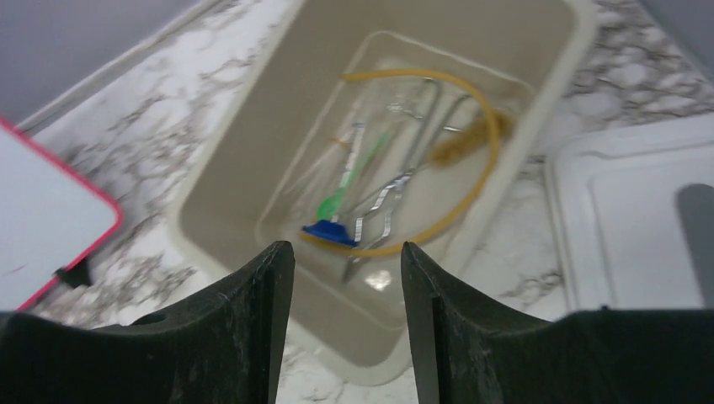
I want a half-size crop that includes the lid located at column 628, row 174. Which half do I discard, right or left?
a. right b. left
b.
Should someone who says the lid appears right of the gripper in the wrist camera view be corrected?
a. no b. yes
a.
